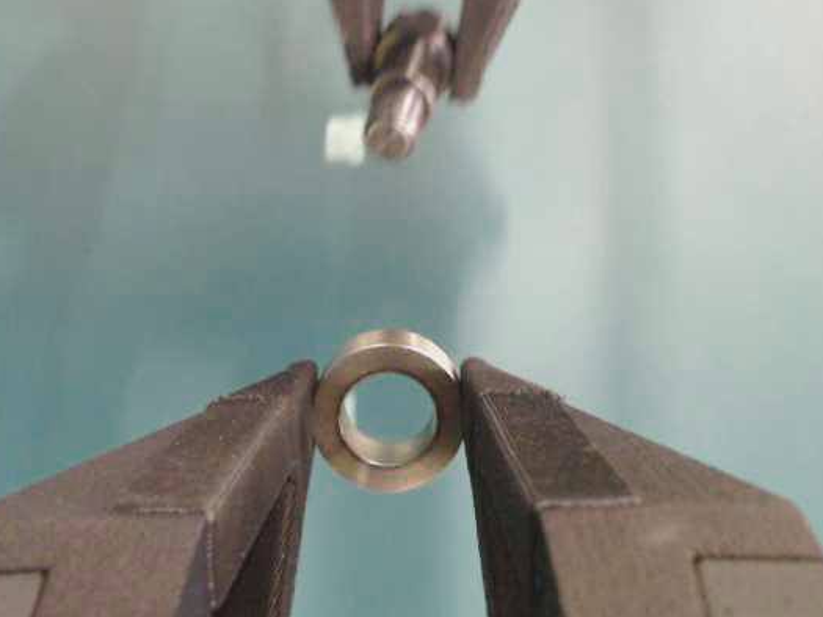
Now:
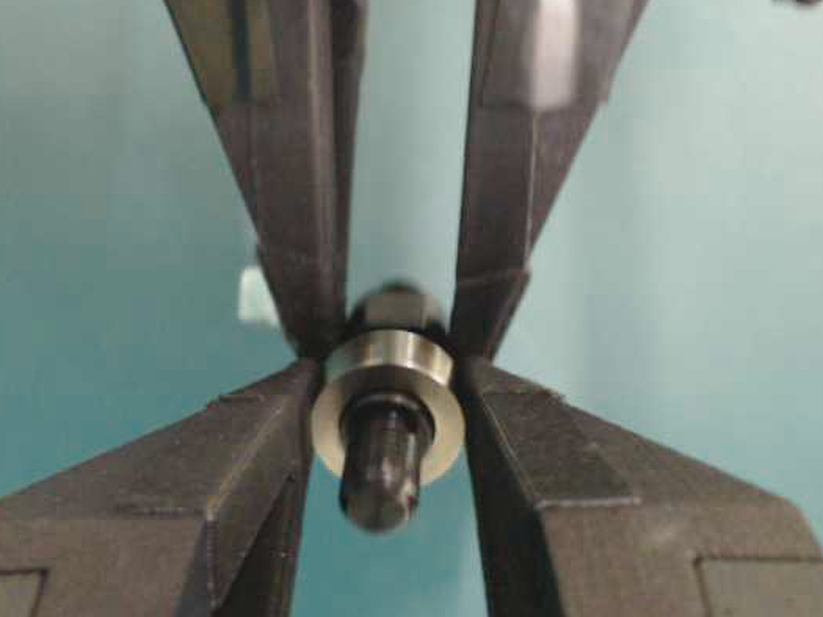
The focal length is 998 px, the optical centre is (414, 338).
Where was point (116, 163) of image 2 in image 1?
[216, 26]
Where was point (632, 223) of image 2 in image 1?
[634, 93]
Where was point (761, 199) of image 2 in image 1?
[741, 81]
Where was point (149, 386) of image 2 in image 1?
[242, 190]
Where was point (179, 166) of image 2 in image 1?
[266, 31]
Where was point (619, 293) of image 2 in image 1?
[622, 145]
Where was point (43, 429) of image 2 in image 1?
[158, 217]
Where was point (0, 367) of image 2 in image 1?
[124, 170]
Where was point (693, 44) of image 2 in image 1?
out of view
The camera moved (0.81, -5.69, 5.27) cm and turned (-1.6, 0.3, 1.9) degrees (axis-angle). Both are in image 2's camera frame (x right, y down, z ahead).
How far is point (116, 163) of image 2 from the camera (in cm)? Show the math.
Match in image 1: (216, 26)
Lens distortion: small
With the camera's turn undone = (216, 26) rotated by (1.6, -0.3, -1.9) degrees = (198, 2)
Parallax in y = 2 - 163 = -161 px
Pixels from centre = 2 - 338 = -336 px
Depth = (focal length × move down - pixels from centre × move ahead) / parallax = (998 × (-5.69) - (-336) × 5.27) / (-161) = (-5678.62 - (-1770.72)) / (-161) = -3907.9 / (-161) = 24.3 cm
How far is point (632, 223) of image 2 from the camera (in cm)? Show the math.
Match in image 1: (634, 93)
Lens distortion: small
With the camera's turn undone = (634, 93) rotated by (1.6, -0.3, -1.9) degrees = (621, 56)
Parallax in y = 56 - 223 = -167 px
Pixels from centre = 56 - 338 = -282 px
Depth = (focal length × move down - pixels from centre × move ahead) / parallax = (998 × (-5.69) - (-282) × 5.27) / (-167) = (-5678.62 - (-1486.14)) / (-167) = -4192.48 / (-167) = 25.1 cm
